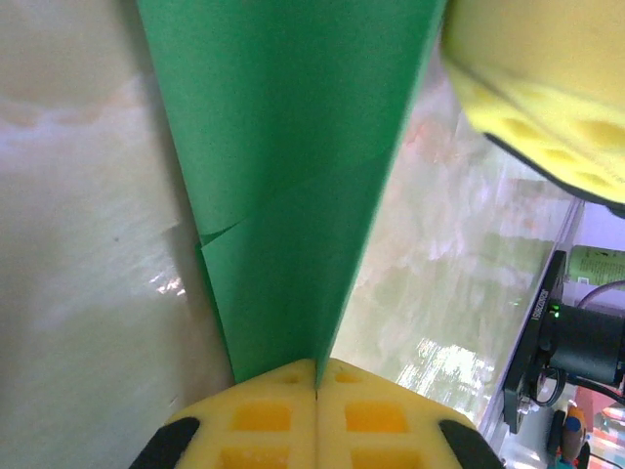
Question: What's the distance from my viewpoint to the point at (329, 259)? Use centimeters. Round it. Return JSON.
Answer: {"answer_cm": 7}

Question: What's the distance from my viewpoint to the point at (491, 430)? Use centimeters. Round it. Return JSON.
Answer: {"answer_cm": 30}

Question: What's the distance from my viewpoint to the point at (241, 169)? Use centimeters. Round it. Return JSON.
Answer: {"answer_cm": 6}

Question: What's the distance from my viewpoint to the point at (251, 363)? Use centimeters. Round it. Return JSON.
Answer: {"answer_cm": 8}

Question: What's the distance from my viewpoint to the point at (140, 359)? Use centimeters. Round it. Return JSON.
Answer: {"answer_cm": 6}

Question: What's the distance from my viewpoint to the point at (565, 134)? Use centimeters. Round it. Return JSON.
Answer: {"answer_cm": 6}

